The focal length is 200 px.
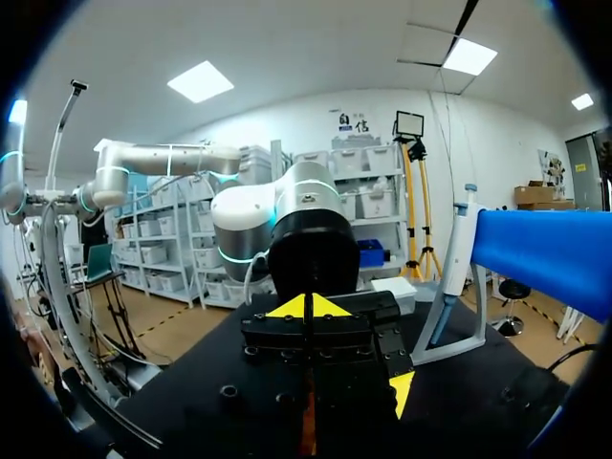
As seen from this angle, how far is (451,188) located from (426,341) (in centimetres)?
246.0

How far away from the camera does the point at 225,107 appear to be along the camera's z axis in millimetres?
2296

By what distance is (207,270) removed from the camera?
2045 mm

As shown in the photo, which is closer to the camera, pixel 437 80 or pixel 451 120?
pixel 437 80

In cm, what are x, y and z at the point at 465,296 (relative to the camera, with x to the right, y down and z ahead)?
(172.8, 82.0, 164.3)

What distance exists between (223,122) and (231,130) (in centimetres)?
24.1

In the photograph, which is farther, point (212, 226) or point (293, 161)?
point (293, 161)

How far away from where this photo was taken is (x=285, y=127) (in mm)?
2372

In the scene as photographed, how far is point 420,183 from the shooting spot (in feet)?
6.84

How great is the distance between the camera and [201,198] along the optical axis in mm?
2065

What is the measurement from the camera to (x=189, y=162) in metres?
0.52

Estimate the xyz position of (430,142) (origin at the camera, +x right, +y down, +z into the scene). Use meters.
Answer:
(1.515, -1.008, 2.062)

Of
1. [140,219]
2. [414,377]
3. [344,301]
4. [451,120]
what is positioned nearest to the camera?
[344,301]

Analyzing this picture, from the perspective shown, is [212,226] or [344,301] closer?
[344,301]

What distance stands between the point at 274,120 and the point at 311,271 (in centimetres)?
268.6

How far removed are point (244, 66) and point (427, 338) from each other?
7.899 ft

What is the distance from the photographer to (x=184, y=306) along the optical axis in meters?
2.15

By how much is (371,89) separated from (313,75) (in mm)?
829

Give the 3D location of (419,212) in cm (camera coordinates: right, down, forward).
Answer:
(126.2, -12.2, 209.0)

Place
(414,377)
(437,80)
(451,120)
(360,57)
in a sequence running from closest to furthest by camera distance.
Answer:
(414,377), (360,57), (437,80), (451,120)

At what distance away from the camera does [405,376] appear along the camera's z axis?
0.10m

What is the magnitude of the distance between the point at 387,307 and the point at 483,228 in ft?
0.56

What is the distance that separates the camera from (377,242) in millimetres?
2037
